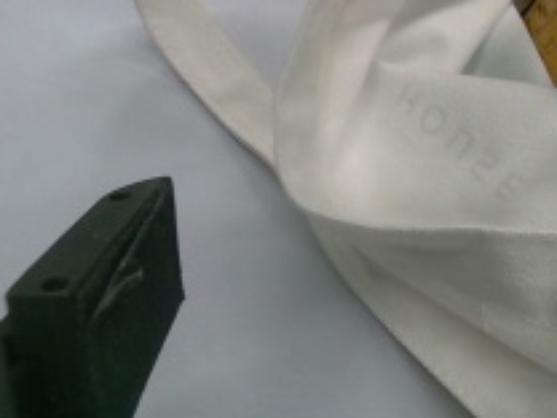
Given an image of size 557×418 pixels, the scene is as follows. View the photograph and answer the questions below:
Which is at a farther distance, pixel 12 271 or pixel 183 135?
pixel 183 135

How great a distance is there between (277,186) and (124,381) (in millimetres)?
130

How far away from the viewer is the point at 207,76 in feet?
0.713

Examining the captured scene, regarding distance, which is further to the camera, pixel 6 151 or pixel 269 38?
pixel 269 38

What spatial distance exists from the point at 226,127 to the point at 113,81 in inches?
1.80

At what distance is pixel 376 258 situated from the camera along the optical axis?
0.533ft

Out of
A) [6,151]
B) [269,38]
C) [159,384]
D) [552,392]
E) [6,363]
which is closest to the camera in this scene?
[6,363]

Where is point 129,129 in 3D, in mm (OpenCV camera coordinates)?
(-52, -28, 206)

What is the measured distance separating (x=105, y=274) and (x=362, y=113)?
13.1cm

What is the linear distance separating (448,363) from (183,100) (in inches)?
5.04

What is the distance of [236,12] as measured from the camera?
237 mm

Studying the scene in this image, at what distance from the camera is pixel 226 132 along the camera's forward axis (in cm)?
21.0

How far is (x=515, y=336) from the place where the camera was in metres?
0.141

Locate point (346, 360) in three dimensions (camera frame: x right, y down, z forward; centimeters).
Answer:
(2.1, 4.6, 17.9)

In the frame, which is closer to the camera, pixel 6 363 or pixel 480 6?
pixel 6 363

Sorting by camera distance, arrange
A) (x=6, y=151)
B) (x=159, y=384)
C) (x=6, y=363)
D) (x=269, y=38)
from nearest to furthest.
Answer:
1. (x=6, y=363)
2. (x=159, y=384)
3. (x=6, y=151)
4. (x=269, y=38)

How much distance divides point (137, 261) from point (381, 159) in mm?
118

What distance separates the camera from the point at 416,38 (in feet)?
0.642

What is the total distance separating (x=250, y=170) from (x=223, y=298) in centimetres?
4.7

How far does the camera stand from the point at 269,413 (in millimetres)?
170

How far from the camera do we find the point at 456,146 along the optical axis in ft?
0.565

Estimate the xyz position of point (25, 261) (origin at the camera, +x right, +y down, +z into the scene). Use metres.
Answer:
(-0.076, 0.015, 0.182)

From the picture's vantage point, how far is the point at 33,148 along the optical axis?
0.652 feet
